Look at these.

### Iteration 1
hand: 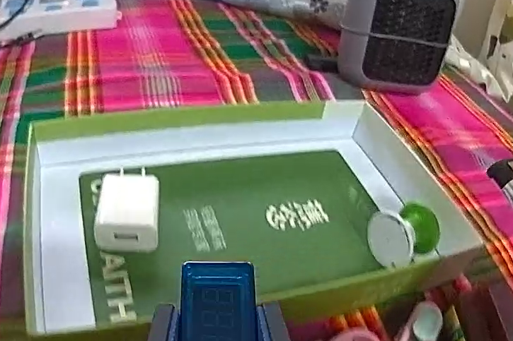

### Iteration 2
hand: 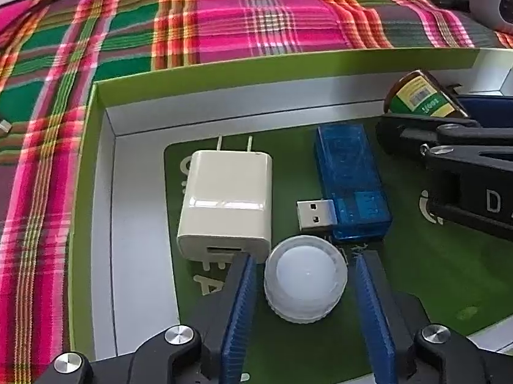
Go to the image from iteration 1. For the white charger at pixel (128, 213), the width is 0.033 m.
